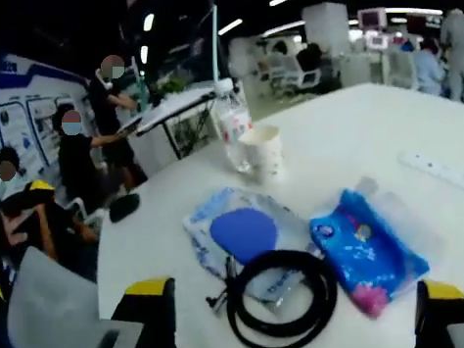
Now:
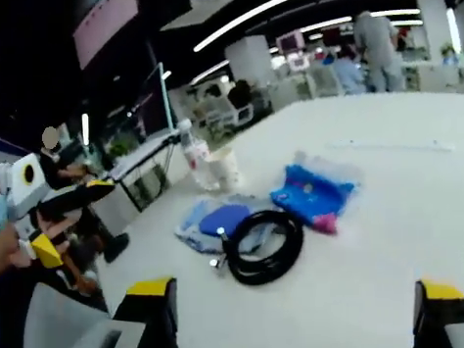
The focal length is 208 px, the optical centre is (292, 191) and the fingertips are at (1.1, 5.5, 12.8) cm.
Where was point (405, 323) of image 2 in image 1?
out of view
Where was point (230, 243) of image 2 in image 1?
[236, 281]
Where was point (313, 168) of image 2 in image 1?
[380, 207]
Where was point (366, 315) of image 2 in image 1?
out of view
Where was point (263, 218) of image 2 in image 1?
[288, 260]
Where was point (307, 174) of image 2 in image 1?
[369, 213]
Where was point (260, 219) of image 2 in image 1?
[284, 261]
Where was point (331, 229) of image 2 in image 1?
[376, 313]
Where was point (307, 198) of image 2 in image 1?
[358, 248]
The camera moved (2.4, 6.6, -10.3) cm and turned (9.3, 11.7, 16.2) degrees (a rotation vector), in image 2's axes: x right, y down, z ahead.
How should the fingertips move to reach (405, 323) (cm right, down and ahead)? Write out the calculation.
In image 1: out of view, so can't triangulate
Depth by eye ≈ 13.9 cm
Right of the camera ≈ 10.2 cm
Down from the camera ≈ 11.9 cm
From the fingertips = (right, down, depth) - fingertips = (10.2, 11.9, 13.9) - (1.1, 5.5, 12.8) = (9.1, 6.4, 1.1) cm
Between the fingers? no
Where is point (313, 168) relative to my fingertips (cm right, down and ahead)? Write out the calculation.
In image 1: (380, 207)
Lens distortion: small
With the camera's turn undone = (380, 207) rotated by (-9.3, -11.7, -16.2) degrees = (340, 221)
Shift in y = 221 - 168 = 53 px
Pixels from centre = 221 - 191 = 30 px
Depth = (focal length * move down - pixels from centre * move ahead) / shift = (208 * 6.6 - 30 * (-10.3)) / 53 = (1372.8 - (-309)) / 53 = 1681.8 / 53 = 31.7 cm
Right of the camera = (x - centre x) * depth / focal length = (313 - 292) * 31.7 / 208 = 3.2 cm
Down from the camera = (y - centre y) * depth / focal length = (168 - 191) * 31.7 / 208 = -3.5 cm
From the fingertips = (right, down, depth) - fingertips = (3.2, -3.5, 31.7) - (1.1, 5.5, 12.8) = (2.1, -9.0, 18.9) cm
Between the fingers? no
